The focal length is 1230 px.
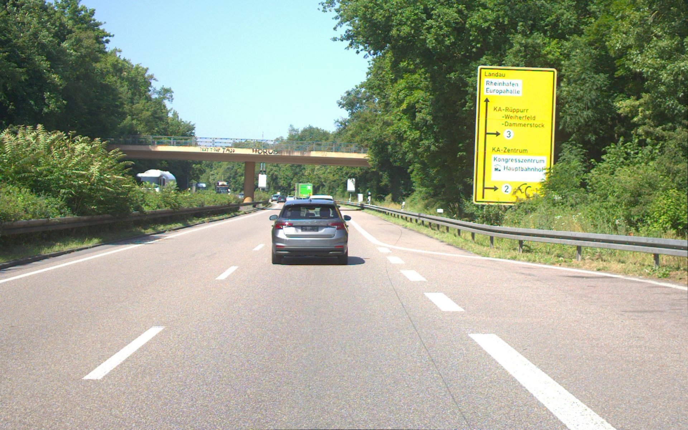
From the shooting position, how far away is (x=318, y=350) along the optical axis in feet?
39.6

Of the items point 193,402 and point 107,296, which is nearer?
point 193,402

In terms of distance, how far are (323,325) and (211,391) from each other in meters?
4.93

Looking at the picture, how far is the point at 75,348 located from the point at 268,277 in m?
10.6

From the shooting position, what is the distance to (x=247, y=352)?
11923 millimetres

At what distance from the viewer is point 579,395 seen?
9.50m

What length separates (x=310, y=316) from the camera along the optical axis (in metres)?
15.4

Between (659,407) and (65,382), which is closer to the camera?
(659,407)

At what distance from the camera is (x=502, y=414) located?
866 centimetres

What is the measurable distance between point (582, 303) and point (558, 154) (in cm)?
2990

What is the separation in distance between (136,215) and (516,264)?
1982cm

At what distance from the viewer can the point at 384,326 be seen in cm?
1447

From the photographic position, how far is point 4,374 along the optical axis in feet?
33.8

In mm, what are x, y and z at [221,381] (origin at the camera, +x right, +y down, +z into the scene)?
(-986, 1385, 10048)

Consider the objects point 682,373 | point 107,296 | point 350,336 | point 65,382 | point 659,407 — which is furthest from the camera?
point 107,296

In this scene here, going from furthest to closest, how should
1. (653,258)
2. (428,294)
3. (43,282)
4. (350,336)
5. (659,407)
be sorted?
(653,258), (43,282), (428,294), (350,336), (659,407)

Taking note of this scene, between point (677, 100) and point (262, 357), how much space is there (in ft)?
93.5

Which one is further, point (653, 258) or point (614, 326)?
point (653, 258)

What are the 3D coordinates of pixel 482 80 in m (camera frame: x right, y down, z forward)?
(5.71, -5.26, 49.74)

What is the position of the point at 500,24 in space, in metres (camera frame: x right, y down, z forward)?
(6.54, -7.58, 50.48)

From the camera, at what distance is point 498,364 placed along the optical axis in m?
11.1

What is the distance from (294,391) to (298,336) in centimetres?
349

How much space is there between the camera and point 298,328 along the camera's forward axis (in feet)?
46.1
